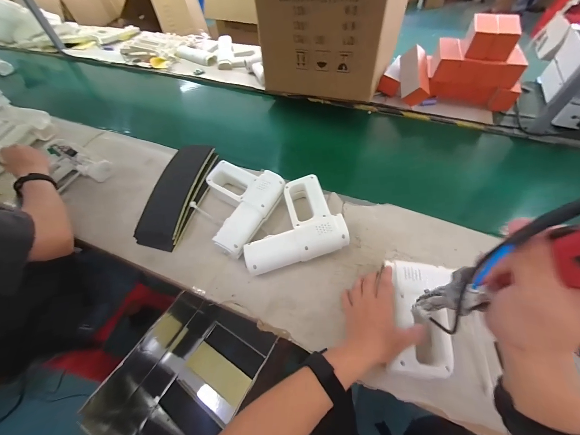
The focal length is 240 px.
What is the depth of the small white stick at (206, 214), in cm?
61.3
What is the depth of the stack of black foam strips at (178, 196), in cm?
62.3
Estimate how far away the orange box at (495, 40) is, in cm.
74.5
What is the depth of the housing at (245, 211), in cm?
57.8
